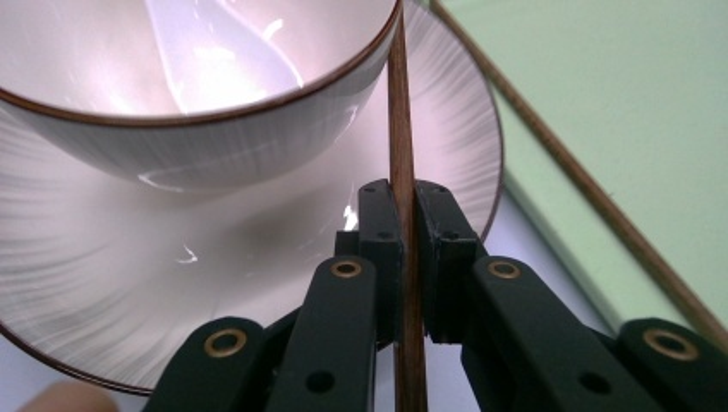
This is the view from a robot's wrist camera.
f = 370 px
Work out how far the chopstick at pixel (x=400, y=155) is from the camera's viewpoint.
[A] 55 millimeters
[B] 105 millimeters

B

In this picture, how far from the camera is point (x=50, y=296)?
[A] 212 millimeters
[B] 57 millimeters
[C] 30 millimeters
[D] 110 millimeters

D

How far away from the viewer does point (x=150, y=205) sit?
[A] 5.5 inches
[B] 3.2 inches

A

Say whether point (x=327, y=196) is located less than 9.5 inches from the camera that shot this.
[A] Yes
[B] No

A

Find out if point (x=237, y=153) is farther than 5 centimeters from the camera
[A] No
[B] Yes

B

